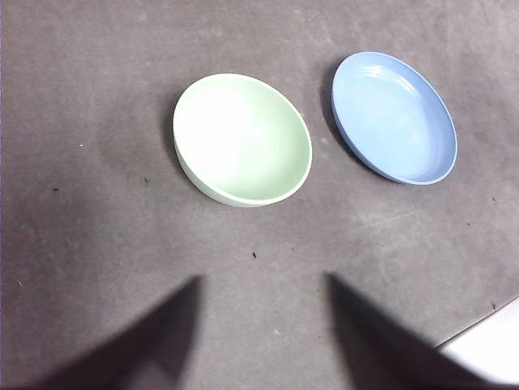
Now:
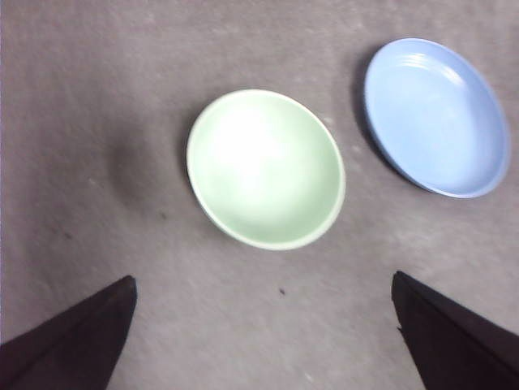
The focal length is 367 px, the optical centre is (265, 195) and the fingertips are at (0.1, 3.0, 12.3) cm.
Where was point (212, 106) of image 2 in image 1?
[195, 83]
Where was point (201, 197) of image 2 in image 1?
[181, 155]
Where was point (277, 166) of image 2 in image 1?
[253, 145]
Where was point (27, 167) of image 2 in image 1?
[23, 129]
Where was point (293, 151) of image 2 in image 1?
[268, 133]
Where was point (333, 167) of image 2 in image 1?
[303, 146]
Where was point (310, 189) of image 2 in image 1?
[282, 165]
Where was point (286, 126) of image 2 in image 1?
[262, 109]
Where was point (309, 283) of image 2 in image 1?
[279, 249]
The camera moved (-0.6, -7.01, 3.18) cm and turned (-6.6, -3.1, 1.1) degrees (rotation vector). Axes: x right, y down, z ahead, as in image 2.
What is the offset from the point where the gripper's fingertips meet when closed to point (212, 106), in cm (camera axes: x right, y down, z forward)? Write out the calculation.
Same point in image 1: (195, 83)
Lens distortion: small
Corrected for the turn = (195, 83) rotated by (6.6, 3.1, -1.1) degrees = (210, 37)
Disparity in y = 37 - 106 = -69 px
Pixels from centre = 37 - 195 = -158 px
Depth = (focal length · move down - pixels from centre · move ahead) / disparity = (367 · (-7.01) - (-158) · 3.18) / (-69) = (-2572.67 - (-502.44)) / (-69) = -2070.23 / (-69) = 30.0 cm
Right of the camera = (x - centre x) · depth / focal length = (212 - 265) · 30.0 / 367 = -4.3 cm
Down from the camera = (y - centre y) · depth / focal length = (106 - 195) · 30.0 / 367 = -7.3 cm
From the fingertips = (right, down, depth) - fingertips = (-4.3, -7.3, 30.0) - (0.1, 3.0, 12.3) = (-4.4, -10.3, 17.7) cm
Would closing now pinch that exact spot? no
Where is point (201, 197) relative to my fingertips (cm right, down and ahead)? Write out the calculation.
Same point in image 1: (181, 155)
Lens distortion: small
Corrected for the turn = (181, 155) rotated by (6.6, 3.1, -1.1) degrees = (199, 114)
Disparity in y = 114 - 197 = -83 px
Pixels from centre = 114 - 195 = -81 px
Depth = (focal length · move down - pixels from centre · move ahead) / disparity = (367 · (-7.01) - (-81) · 3.18) / (-83) = (-2572.67 - (-257.58)) / (-83) = -2315.09 / (-83) = 27.9 cm
Right of the camera = (x - centre x) · depth / focal length = (201 - 265) · 27.9 / 367 = -4.9 cm
Down from the camera = (y - centre y) · depth / focal length = (197 - 195) · 27.9 / 367 = 0.2 cm
From the fingertips = (right, down, depth) - fingertips = (-4.9, 0.2, 27.9) - (0.1, 3.0, 12.3) = (-5.0, -2.8, 15.6) cm
Would closing now pinch that exact spot? no
